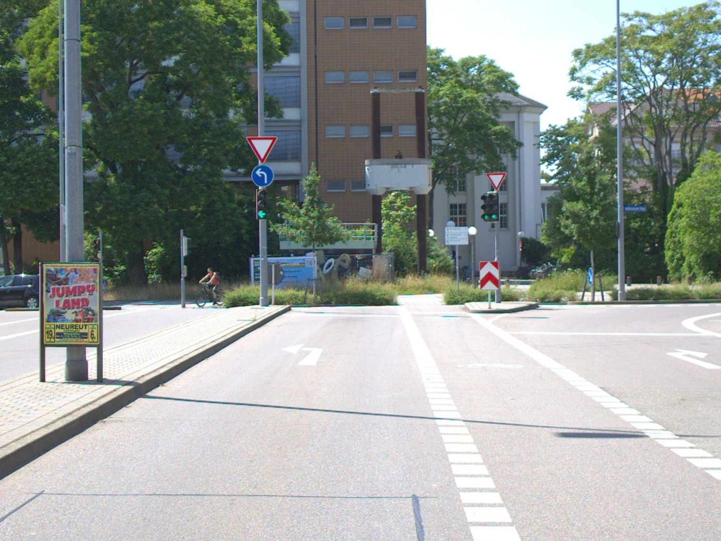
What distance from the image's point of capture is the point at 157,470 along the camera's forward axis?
1178 centimetres

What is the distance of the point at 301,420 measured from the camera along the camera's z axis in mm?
15345

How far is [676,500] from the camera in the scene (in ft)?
34.8

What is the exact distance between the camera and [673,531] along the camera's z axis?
939 centimetres

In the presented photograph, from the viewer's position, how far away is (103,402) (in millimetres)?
15315

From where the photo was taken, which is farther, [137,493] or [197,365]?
[197,365]

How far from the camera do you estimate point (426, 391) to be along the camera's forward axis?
18.8 m

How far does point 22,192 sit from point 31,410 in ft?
217

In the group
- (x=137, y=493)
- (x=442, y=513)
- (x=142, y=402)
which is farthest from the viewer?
(x=142, y=402)

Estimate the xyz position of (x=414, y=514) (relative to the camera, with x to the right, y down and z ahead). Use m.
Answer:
(0.32, 1.45, 9.84)

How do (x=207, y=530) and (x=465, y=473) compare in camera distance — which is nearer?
(x=207, y=530)

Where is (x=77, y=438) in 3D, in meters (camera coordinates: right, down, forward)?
(-2.27, 1.34, 13.12)

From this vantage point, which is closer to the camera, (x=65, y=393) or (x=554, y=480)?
(x=554, y=480)

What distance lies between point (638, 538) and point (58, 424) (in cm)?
581

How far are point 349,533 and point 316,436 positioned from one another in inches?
187

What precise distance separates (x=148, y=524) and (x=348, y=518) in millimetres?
1155

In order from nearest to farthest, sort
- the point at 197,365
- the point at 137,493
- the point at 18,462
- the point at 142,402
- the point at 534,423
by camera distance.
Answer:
the point at 137,493, the point at 18,462, the point at 534,423, the point at 142,402, the point at 197,365

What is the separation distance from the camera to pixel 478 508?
10.0 metres

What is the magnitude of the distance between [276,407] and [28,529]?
7369mm

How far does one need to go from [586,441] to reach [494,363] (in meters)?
9.39

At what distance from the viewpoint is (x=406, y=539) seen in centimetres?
898

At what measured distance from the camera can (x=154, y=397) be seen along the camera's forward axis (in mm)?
17189

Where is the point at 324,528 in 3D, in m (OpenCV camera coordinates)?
(-0.21, 1.45, 9.29)
